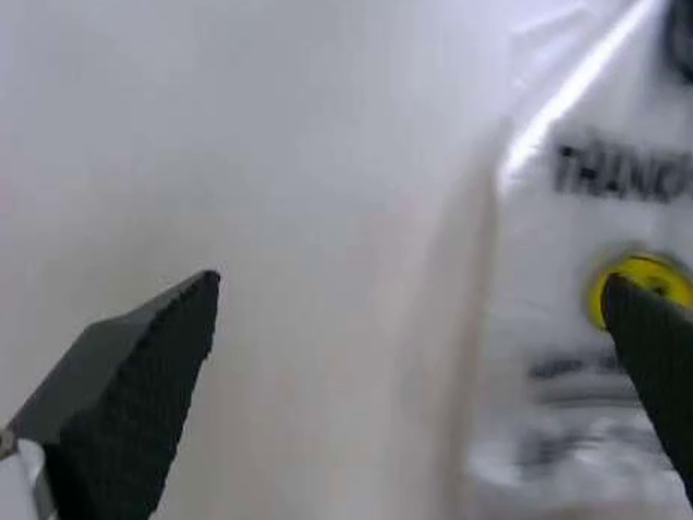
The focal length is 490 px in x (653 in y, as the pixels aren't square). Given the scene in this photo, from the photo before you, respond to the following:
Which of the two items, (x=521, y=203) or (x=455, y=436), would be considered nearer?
(x=521, y=203)

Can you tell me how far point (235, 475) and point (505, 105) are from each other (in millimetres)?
377

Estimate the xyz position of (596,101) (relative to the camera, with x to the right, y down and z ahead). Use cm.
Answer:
(20.5, -9.7, 39.2)

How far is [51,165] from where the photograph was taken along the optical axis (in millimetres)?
422

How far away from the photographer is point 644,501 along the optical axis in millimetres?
479

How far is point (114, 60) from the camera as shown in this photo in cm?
40.5

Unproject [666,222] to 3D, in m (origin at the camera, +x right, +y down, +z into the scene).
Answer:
(0.294, -0.026, 0.433)

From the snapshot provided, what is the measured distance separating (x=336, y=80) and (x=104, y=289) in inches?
9.90

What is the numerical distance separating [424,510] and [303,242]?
0.261 m

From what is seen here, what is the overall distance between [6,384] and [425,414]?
403mm

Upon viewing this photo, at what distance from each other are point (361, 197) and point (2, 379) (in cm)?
35.9

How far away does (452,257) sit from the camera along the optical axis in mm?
457

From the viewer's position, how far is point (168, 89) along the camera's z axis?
16.22 inches

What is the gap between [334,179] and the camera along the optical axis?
43.6 cm

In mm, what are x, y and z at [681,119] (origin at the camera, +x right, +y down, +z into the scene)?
(290, -91, 409)

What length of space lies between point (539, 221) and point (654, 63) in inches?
5.36

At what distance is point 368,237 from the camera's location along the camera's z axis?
45.0 cm

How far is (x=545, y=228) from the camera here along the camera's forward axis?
404 mm

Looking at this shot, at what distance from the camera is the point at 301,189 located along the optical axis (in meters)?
0.436

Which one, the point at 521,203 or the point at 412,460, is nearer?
the point at 521,203
